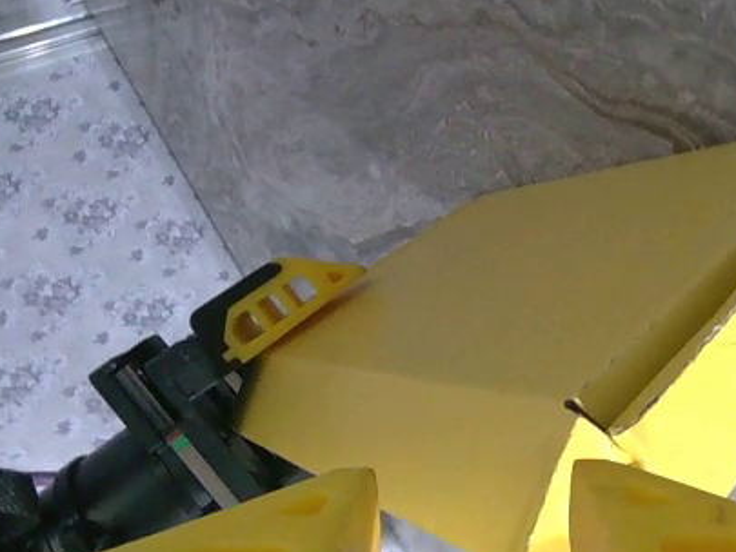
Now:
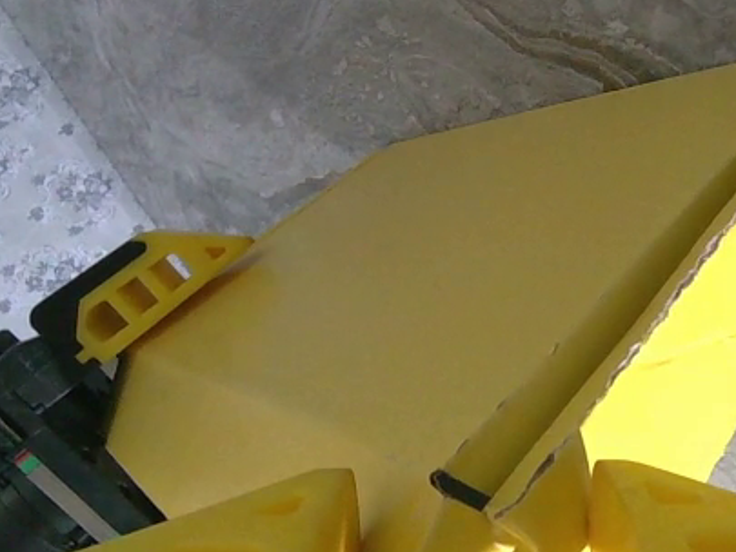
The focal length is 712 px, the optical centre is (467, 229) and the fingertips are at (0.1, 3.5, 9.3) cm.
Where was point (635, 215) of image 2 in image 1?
[705, 236]
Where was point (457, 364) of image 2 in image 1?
[571, 335]
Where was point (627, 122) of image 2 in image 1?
[696, 175]
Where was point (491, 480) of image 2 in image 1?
[610, 409]
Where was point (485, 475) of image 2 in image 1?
[606, 406]
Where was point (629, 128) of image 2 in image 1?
[697, 177]
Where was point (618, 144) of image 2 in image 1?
[688, 189]
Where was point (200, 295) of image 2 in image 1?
[321, 313]
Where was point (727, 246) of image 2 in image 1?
out of view
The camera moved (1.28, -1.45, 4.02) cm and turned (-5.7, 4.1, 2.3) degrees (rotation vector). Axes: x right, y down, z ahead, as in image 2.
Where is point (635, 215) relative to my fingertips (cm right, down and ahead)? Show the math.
In image 1: (705, 236)
Lens distortion: small
With the camera's turn undone = (705, 236) rotated by (5.7, -4.1, -2.3) degrees = (649, 157)
Shift in y = 157 - 215 = -58 px
Pixels from centre = 157 - 229 = -72 px
Depth = (focal length × move down - pixels from centre × move ahead) / shift = (712 × (-1.45) - (-72) × 4.02) / (-58) = (-1032.4 - (-289.44)) / (-58) = -742.96 / (-58) = 12.8 cm
Right of the camera = (x - centre x) × depth / focal length = (635 - 467) × 12.8 / 712 = 3.0 cm
Down from the camera = (y - centre y) × depth / focal length = (215 - 229) × 12.8 / 712 = -0.3 cm
Offset = (right, down, depth) - fingertips = (3.0, -0.3, 12.8) - (0.1, 3.5, 9.3) = (2.9, -3.8, 3.5) cm
Is that point where the fingertips would close? no
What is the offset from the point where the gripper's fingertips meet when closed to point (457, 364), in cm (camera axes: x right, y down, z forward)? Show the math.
In image 1: (571, 335)
Lens distortion: small
With the camera's turn undone = (571, 335) rotated by (5.7, -4.1, -2.3) degrees = (521, 260)
Shift in y = 260 - 364 = -104 px
Pixels from centre = 260 - 229 = 31 px
Depth = (focal length × move down - pixels from centre × move ahead) / shift = (712 × (-1.45) - 31 × 4.02) / (-104) = (-1032.4 - 124.62) / (-104) = -1157.02 / (-104) = 11.1 cm
Right of the camera = (x - centre x) × depth / focal length = (457 - 467) × 11.1 / 712 = -0.2 cm
Down from the camera = (y - centre y) × depth / focal length = (364 - 229) × 11.1 / 712 = 2.1 cm
Offset = (right, down, depth) - fingertips = (-0.2, 2.1, 11.1) - (0.1, 3.5, 9.3) = (-0.3, -1.4, 1.8) cm
Is that point where the fingertips would close? no
